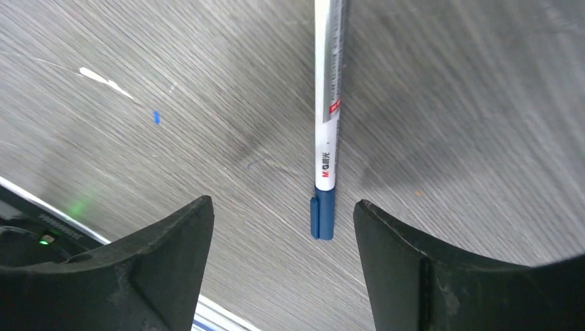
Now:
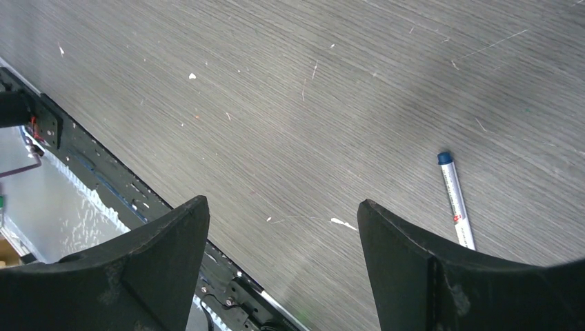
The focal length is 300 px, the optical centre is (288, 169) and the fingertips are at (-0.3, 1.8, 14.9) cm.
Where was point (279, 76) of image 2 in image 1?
out of view
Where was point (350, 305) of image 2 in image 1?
[139, 206]
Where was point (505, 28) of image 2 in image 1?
out of view
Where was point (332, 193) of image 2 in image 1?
[68, 12]
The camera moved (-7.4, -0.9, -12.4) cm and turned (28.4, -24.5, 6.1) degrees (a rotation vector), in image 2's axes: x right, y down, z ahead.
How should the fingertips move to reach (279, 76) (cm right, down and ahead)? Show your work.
Same point in image 1: out of view, so can't triangulate
Depth: about 28.5 cm
Right of the camera = (x - centre x) * depth / focal length = (279 - 288) * 28.5 / 300 = -0.9 cm
Down from the camera = (y - centre y) * depth / focal length = (76 - 169) * 28.5 / 300 = -8.8 cm
Offset = (right, down, depth) - fingertips = (-0.9, -8.8, 28.5) - (-0.3, 1.8, 14.9) = (-0.6, -10.6, 13.6) cm
Between the fingers? no
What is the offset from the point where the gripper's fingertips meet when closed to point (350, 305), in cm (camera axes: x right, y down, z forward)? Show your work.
Same point in image 1: (139, 206)
Lens distortion: small
Without the rotation = (139, 206) rotated by (-28.4, 24.5, -6.1) degrees = (279, 380)
Shift in y = 380 - 305 = 75 px
Pixels from centre = 380 - 169 = 211 px
Depth = (focal length * move down - pixels from centre * move ahead) / shift = (300 * (-0.9) - 211 * (-12.4)) / 75 = (-270 - (-2616.4)) / 75 = 2346.4 / 75 = 31.3 cm
Right of the camera: about 6.5 cm
Down from the camera: about 14.4 cm
Offset = (right, down, depth) - fingertips = (6.5, 14.4, 31.3) - (-0.3, 1.8, 14.9) = (6.8, 12.6, 16.4) cm
Between the fingers? no
